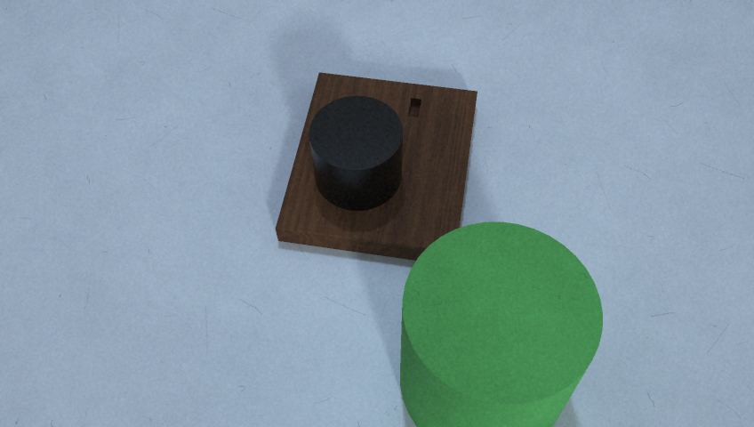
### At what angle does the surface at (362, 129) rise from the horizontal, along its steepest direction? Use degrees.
0

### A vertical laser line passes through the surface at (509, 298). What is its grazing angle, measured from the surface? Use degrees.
90

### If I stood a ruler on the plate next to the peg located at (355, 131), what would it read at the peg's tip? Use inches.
1

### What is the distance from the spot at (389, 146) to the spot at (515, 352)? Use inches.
4

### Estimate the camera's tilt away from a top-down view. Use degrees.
32

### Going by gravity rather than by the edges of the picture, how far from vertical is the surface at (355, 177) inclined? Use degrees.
0

